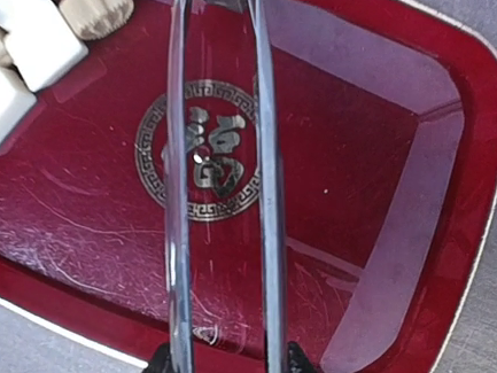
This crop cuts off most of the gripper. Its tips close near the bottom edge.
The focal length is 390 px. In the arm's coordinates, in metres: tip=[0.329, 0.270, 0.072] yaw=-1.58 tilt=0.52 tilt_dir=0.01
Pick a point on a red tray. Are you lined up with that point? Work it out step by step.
Red tray: at (401, 222)
Spot straight below the gripper: (229, 300)
Error right in the image ≈ 0.073 m
Error up in the image ≈ 0.029 m
Image right, in the arm's axes = (cos(yaw), sin(yaw)) = (cos(-1.58), sin(-1.58)) = (-0.009, -1.000)
Image up, in the arm's axes = (-sin(yaw), cos(yaw)) = (1.000, -0.009)
Move = error right × image right + error up × image up = 0.073 × (-0.009, -1.000) + 0.029 × (1.000, -0.009) = (0.028, -0.073) m
New position = tip + move = (0.329, 0.270) + (0.028, -0.073) = (0.357, 0.197) m
Distance to move = √(0.028² + (-0.073)²) = 0.078 m
Lined up (within 0.02 m)? 0.078 ≥ 0.02, so no
